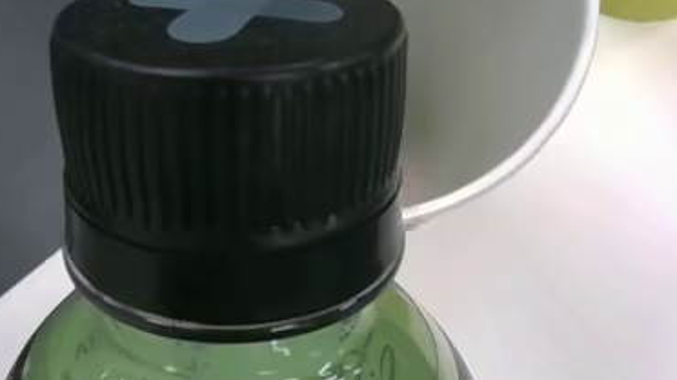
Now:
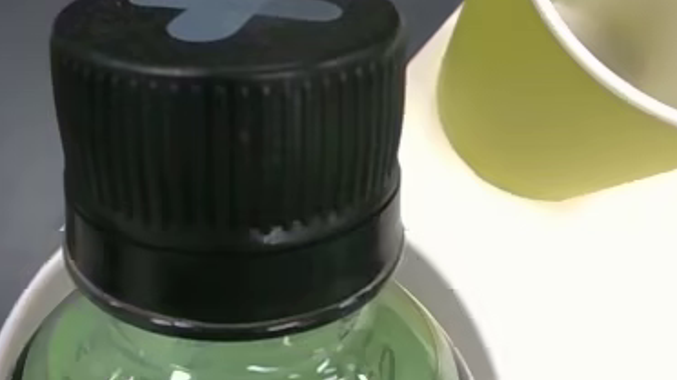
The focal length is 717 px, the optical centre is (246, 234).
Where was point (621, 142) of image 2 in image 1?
out of view
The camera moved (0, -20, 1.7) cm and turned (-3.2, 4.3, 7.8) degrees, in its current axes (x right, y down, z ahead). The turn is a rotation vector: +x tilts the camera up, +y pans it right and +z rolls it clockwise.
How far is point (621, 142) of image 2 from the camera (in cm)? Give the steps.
Same point in image 1: out of view, so can't triangulate
Estimated depth ≈ 33.9 cm
